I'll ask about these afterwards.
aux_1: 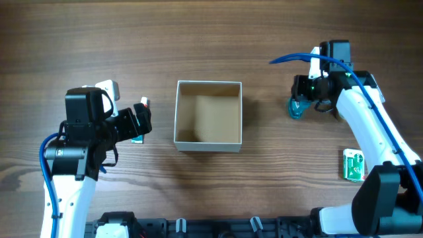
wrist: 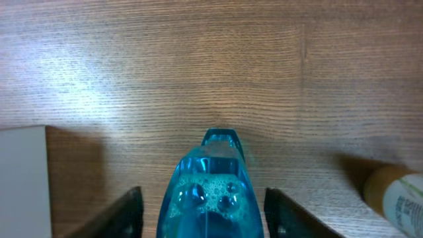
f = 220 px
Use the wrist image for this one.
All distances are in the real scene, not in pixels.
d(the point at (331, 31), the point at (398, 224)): 15.5 centimetres.
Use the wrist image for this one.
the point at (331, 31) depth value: 18.6 centimetres.
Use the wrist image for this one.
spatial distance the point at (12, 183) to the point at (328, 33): 29.9 centimetres.
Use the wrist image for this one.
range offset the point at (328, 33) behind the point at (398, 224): 4.1 centimetres.
